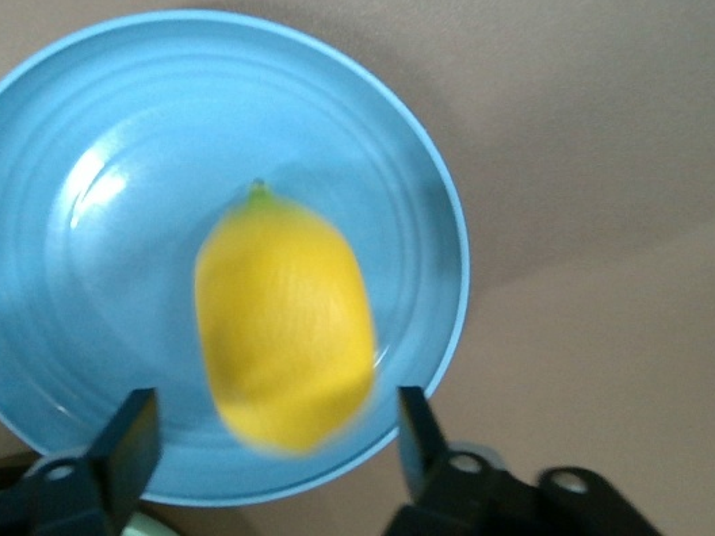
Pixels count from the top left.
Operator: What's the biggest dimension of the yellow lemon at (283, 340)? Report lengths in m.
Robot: About 0.103 m.
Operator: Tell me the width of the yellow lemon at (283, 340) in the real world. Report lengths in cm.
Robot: About 6.4 cm.
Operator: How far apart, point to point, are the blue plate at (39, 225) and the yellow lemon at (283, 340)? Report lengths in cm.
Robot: About 11.3 cm.
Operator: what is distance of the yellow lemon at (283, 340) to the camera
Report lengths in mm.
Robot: About 180 mm.
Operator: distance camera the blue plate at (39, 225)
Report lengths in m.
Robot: About 0.212 m.
